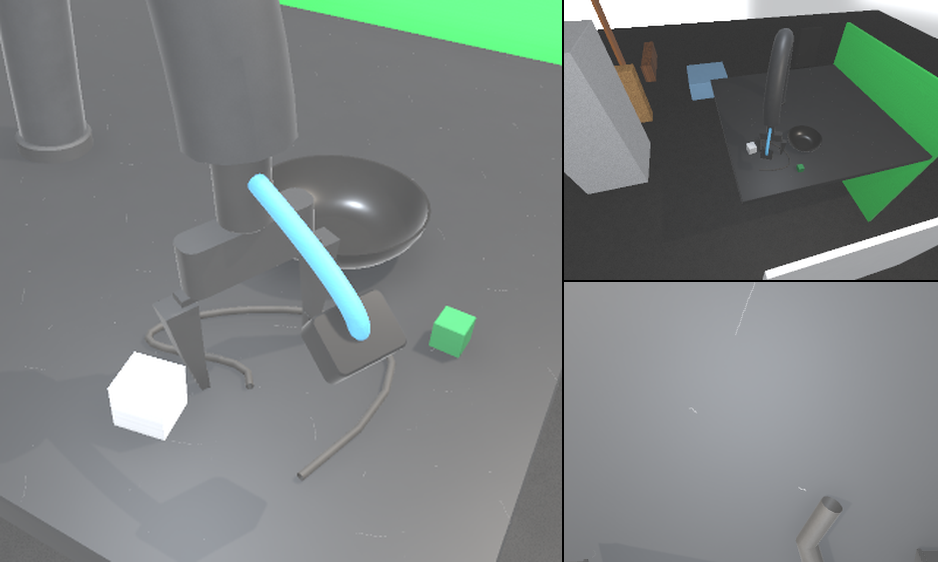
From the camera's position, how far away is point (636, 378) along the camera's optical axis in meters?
0.133

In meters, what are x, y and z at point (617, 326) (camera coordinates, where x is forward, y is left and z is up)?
(0.127, 0.032, 0.023)

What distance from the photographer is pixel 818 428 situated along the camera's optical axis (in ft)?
0.449

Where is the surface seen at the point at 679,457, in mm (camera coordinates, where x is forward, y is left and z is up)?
(144, 20, -10)

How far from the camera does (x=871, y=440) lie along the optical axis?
0.452ft

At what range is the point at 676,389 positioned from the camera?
134 mm

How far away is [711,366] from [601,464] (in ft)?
0.148

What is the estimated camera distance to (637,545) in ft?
0.529

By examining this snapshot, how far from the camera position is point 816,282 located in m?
0.119

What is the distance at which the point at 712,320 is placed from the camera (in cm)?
12.5

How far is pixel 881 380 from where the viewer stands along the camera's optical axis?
0.129 metres

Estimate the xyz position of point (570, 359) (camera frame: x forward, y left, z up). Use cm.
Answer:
(13.2, 4.6, 1.6)

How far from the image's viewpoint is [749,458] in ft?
0.469
